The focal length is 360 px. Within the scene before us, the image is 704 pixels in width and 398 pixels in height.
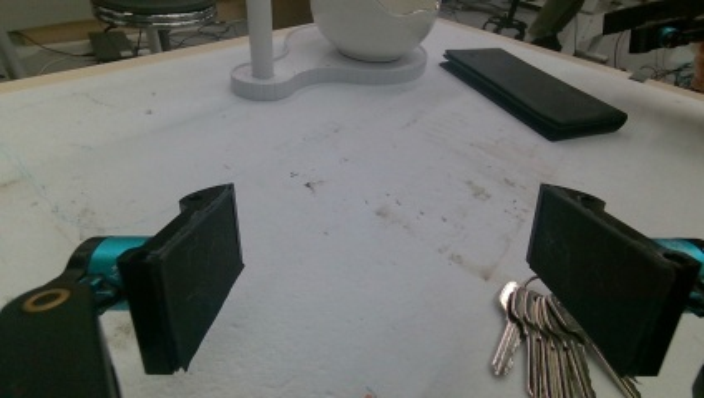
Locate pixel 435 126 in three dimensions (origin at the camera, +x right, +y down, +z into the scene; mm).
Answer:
(77, -64, 326)

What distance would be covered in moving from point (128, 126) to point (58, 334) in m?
0.257

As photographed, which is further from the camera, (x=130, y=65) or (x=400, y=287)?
(x=130, y=65)

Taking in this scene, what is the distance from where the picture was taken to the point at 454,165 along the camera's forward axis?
278mm

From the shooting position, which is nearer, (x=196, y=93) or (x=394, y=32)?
(x=196, y=93)

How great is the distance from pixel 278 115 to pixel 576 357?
0.262 metres

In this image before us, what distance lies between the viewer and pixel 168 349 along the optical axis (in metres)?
0.070

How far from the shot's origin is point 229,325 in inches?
5.93

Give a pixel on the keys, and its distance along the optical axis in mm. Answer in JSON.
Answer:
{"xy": [538, 337], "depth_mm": 162}

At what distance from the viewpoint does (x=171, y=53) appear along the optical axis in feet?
1.318

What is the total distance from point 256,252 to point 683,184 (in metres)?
0.340

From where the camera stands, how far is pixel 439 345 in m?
0.154

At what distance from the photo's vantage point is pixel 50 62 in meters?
1.745

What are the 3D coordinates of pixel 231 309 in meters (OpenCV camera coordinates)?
(-0.052, 0.049, 0.157)

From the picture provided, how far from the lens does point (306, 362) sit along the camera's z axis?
0.142 m

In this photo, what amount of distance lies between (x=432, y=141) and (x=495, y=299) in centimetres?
15.8

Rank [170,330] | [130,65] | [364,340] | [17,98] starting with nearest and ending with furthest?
[170,330], [364,340], [17,98], [130,65]

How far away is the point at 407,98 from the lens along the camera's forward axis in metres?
0.366
